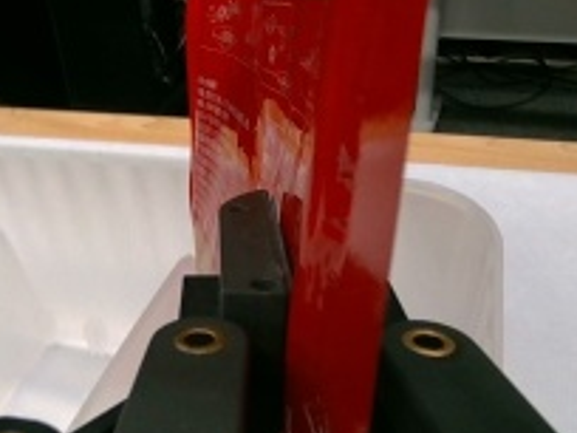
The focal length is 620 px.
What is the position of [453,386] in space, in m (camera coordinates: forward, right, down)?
(0.068, 0.018, 0.018)

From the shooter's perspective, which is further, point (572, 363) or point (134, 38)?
point (134, 38)

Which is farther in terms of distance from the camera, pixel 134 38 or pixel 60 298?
pixel 134 38

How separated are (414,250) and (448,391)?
118 millimetres

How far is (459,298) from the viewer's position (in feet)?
0.562

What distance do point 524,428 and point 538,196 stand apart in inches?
10.88

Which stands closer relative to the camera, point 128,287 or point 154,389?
point 154,389

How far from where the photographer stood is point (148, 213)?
212 mm

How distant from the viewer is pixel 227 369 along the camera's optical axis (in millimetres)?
69

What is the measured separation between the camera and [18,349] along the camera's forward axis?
0.230m

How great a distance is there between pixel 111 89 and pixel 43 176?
1.257 metres

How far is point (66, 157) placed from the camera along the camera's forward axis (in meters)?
0.209

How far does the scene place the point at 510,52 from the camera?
5.935ft

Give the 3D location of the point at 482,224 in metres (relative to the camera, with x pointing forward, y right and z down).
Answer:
(0.159, 0.048, 0.002)

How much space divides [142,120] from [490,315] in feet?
1.165

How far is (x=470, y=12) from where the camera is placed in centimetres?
147.0

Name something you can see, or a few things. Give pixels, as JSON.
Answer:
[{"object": "red pouch", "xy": [306, 140]}]

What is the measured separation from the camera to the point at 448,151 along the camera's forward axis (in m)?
0.380
